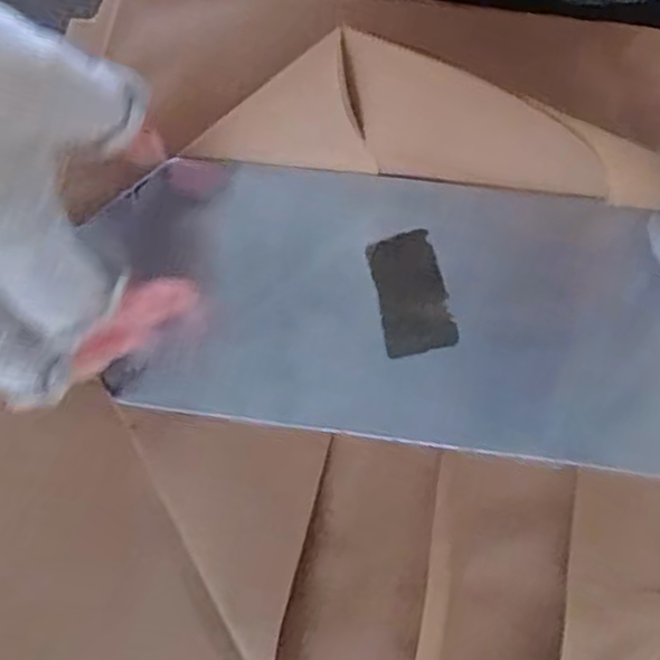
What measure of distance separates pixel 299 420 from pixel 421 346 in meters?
0.050

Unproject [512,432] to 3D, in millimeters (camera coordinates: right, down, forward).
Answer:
(66, 35, 253)

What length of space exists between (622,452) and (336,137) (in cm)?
15.8

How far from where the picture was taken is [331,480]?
0.879 ft

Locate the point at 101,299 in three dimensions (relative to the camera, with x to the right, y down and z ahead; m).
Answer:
(-0.071, -0.013, 0.259)

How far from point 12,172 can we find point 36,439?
0.102 m

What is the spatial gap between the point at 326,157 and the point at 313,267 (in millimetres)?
45

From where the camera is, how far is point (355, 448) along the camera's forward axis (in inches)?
10.59

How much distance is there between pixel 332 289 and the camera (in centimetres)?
28.1

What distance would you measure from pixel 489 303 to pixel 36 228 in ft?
0.494

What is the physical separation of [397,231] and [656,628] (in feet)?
0.526

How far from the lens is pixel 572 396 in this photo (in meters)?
0.248

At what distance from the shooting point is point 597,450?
0.793 ft

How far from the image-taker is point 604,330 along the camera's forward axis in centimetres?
24.7

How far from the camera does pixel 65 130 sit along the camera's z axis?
0.833 ft

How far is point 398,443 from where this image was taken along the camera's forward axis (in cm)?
26.3

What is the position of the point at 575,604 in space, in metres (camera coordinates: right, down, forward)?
(0.080, 0.086, 0.234)

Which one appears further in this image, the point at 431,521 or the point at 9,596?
the point at 9,596

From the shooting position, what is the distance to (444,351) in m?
0.263

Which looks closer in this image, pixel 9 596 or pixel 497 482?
pixel 497 482
